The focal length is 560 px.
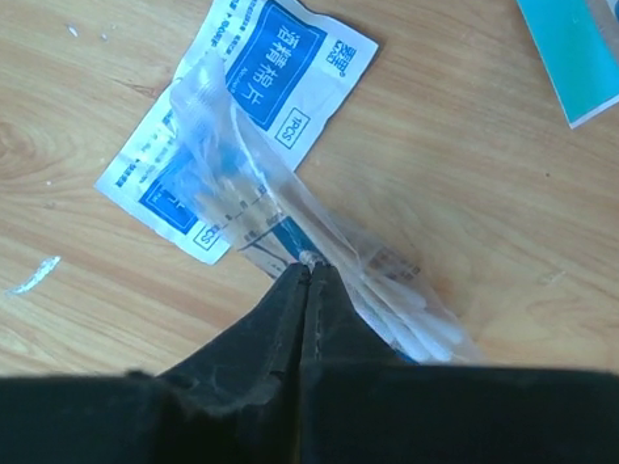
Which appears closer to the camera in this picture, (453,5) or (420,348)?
(453,5)

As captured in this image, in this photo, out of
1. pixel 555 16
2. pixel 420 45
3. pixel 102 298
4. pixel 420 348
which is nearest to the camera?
pixel 555 16

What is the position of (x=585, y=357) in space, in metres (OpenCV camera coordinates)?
(0.096, 0.044, 0.194)

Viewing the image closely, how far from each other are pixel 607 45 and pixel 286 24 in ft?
0.289

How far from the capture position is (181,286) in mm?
213

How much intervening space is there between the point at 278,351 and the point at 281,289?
1.38 inches

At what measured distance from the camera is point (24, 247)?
219 millimetres

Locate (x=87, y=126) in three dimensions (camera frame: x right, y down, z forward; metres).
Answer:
(-0.076, -0.036, 0.192)

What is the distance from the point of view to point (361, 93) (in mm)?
170

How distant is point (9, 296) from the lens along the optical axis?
23.1 cm

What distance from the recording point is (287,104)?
0.173m

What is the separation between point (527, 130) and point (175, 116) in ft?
0.362

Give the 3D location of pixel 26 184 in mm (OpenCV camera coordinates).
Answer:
(-103, -18, 206)

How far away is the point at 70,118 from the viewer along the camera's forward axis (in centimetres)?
19.2

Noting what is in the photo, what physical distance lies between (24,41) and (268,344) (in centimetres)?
15.0

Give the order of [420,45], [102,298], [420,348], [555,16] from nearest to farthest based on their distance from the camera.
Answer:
[555,16] < [420,45] < [420,348] < [102,298]

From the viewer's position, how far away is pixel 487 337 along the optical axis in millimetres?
198

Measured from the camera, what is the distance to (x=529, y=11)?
13.5 cm

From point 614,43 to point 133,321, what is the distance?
0.623ft

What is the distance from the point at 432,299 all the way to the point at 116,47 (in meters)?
0.133

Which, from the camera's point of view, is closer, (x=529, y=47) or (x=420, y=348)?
(x=529, y=47)

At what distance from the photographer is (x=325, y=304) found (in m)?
0.111

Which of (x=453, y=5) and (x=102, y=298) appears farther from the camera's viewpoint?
(x=102, y=298)
